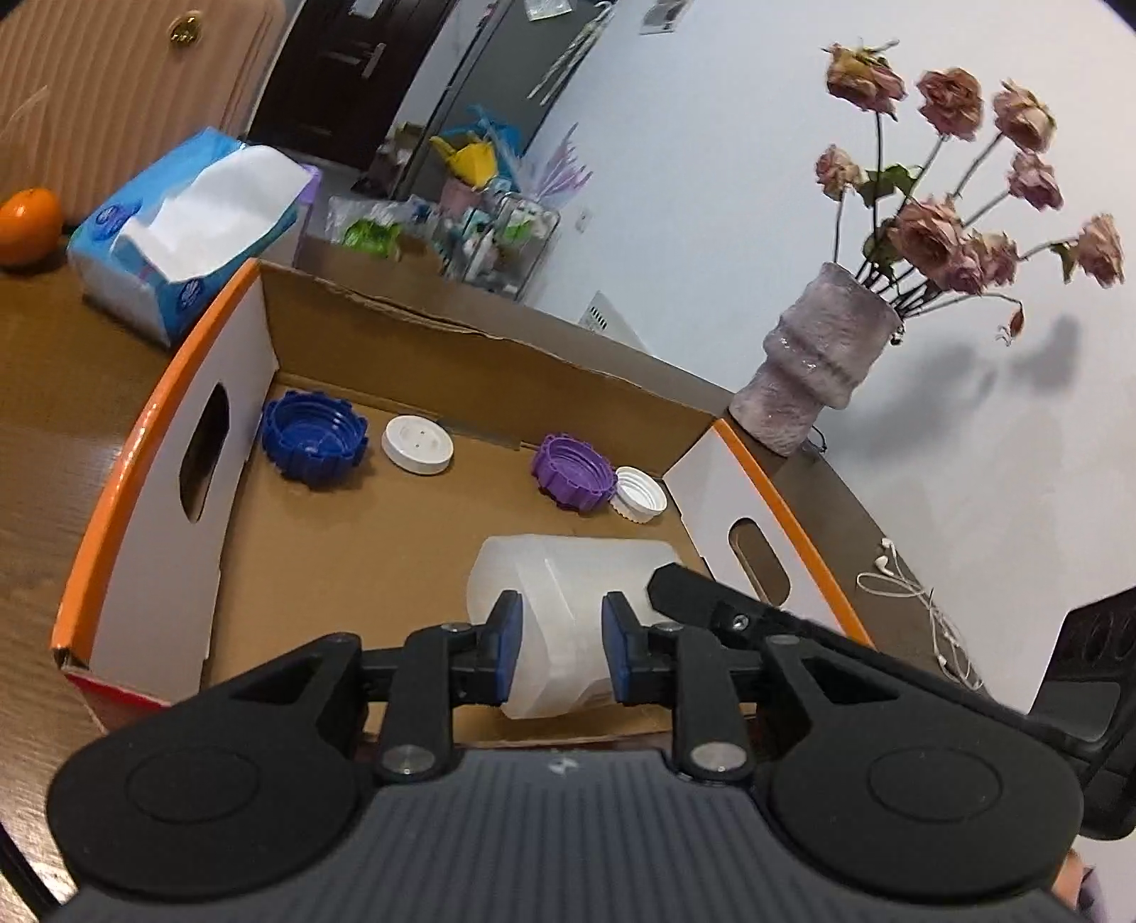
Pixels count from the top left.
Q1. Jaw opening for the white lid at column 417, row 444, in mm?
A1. The white lid at column 417, row 444: about 41 mm.

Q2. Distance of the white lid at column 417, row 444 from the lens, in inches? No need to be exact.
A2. The depth is 11 in.

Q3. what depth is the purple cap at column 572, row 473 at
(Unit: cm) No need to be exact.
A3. Close to 32 cm.

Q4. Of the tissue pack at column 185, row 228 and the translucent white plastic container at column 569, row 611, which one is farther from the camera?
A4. The tissue pack sits farther back.

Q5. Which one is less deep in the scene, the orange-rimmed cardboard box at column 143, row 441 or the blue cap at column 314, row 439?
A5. It's the orange-rimmed cardboard box.

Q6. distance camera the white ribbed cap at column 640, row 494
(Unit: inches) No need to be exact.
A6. Maybe 14 in.

